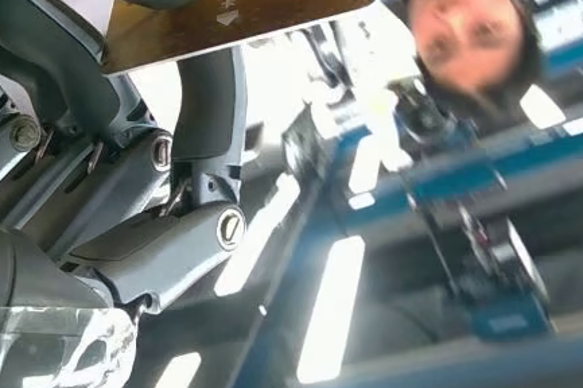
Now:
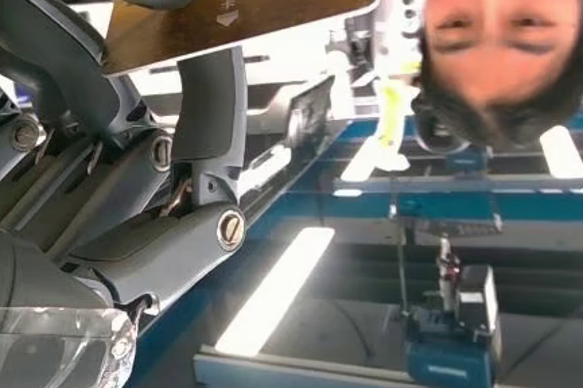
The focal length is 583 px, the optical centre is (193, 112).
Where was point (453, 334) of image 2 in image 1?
[500, 290]
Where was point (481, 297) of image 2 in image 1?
[511, 248]
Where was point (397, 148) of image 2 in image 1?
[397, 144]
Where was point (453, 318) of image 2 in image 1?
[495, 277]
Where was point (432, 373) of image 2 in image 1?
[496, 329]
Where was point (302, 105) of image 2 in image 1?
[292, 136]
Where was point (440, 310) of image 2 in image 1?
[483, 273]
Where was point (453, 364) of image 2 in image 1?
[510, 314]
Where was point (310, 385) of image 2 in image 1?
[396, 380]
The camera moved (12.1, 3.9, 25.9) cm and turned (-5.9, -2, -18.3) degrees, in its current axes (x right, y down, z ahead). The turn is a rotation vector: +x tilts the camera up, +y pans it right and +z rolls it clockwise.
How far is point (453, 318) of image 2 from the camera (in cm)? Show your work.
Match in image 1: (495, 277)
Lens distortion: small
With the camera's turn undone = (495, 277) rotated by (5.9, 2, 18.3) degrees = (454, 304)
Parallax in y = 304 - 318 = -14 px
Pixels from centre = 304 - 112 = 192 px
Depth = (focal length * move down - pixels from centre * move ahead) / parallax = (583 * 3.9 - 192 * 25.9) / (-14) = (2273.7 - 4972.8) / (-14) = -2699.1 / (-14) = 192.8 cm
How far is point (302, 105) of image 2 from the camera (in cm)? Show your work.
Match in image 1: (292, 136)
Lens distortion: small
With the camera's turn undone = (292, 136) rotated by (5.9, 2, 18.3) degrees = (309, 110)
Parallax in x = 309 - 302 = 7 px, too small to triangulate
Estimated depth: about 506.5 cm
